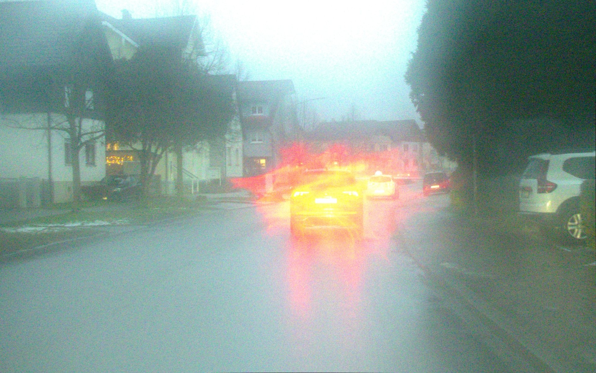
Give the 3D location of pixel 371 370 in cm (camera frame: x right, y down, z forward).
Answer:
(58, 142, 812)

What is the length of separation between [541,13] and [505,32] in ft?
2.60

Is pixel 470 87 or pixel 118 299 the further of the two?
pixel 470 87

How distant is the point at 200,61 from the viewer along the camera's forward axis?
53.2 meters

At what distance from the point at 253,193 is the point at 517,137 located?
1598 inches

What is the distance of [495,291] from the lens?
12456mm

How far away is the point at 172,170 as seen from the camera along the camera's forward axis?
73.7 m

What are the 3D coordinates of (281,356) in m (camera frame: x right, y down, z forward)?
(-0.12, 1.38, 8.52)

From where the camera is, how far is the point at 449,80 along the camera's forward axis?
964 inches

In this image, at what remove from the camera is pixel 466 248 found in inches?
760

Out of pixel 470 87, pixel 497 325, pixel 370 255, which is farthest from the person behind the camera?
pixel 370 255

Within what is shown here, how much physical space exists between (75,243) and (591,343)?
17.1m

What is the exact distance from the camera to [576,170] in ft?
61.4

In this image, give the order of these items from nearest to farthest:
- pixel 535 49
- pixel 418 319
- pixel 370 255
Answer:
pixel 418 319 < pixel 535 49 < pixel 370 255

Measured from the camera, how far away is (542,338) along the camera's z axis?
8862 mm

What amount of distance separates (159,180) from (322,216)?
39789 mm

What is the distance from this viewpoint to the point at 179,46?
51.9 metres

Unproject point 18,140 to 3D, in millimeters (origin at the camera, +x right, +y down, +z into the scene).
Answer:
(-13596, -2048, 52051)

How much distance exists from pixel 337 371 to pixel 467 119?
56.2 ft

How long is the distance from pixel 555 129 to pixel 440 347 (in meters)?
15.9

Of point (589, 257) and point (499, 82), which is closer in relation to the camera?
point (589, 257)

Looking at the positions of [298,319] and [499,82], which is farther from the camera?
[499,82]

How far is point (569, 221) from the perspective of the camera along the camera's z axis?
734 inches
